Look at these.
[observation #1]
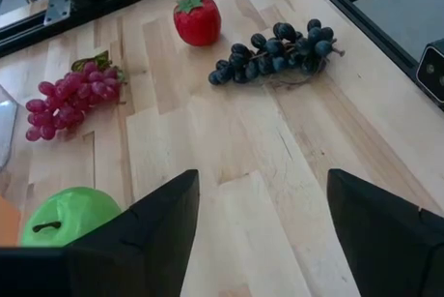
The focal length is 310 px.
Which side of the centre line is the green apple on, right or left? left
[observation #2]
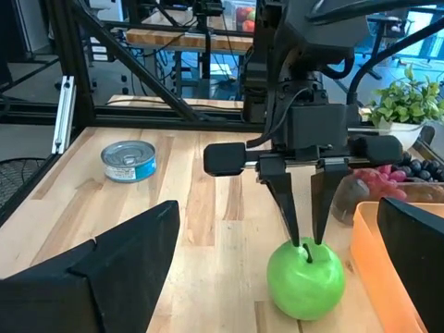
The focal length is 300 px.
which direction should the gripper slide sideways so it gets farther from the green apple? left
